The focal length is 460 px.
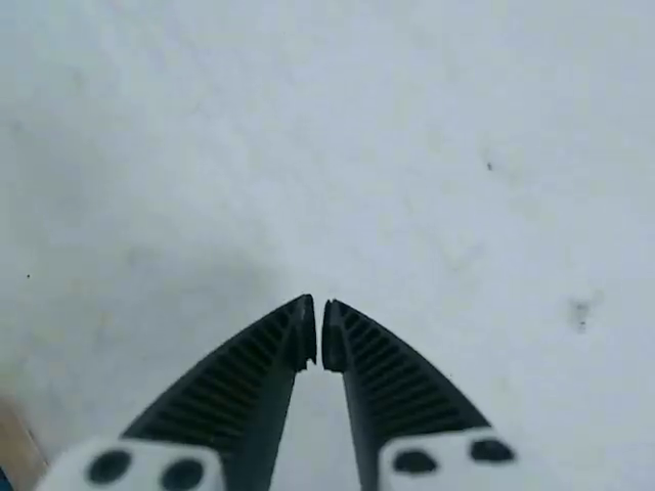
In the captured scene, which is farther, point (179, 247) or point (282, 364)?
point (179, 247)

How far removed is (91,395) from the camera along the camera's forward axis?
0.179 metres

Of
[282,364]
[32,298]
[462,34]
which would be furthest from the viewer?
[32,298]

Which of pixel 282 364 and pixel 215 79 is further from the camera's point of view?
pixel 215 79

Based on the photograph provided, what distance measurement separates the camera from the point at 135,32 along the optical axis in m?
0.156

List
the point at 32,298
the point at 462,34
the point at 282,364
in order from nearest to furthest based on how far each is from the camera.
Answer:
the point at 282,364 → the point at 462,34 → the point at 32,298

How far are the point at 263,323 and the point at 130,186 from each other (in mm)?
85

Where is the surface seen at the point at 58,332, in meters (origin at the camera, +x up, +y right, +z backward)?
(-0.033, -0.106, -0.175)

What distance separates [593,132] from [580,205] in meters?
0.024

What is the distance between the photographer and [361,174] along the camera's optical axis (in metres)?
0.160

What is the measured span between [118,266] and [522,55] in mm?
158

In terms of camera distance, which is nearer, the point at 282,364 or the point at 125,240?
the point at 282,364

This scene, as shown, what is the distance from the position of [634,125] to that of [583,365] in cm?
8.4

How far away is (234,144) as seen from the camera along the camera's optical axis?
0.528 ft

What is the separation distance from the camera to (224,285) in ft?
0.555

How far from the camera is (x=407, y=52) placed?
0.152 metres

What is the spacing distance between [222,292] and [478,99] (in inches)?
4.40

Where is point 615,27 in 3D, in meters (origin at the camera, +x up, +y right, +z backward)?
(0.070, 0.089, -0.148)

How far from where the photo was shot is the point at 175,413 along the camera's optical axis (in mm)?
87

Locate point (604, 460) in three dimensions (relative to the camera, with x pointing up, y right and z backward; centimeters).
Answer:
(-8.0, 9.9, -17.2)

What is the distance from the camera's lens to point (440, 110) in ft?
0.508

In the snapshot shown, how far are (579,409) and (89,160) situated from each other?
198mm

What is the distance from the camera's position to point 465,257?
0.534 ft
